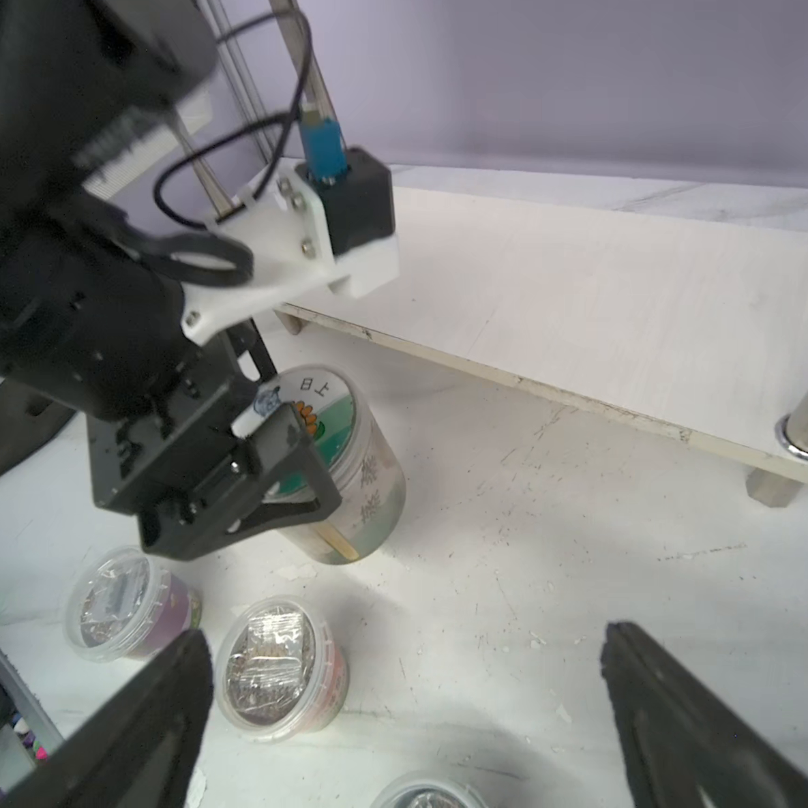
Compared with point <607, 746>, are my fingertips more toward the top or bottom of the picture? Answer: Top.
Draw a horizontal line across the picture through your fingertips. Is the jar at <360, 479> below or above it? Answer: Above.
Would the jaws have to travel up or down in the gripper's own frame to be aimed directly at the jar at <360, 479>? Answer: Down.
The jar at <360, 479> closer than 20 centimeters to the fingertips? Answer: Yes.
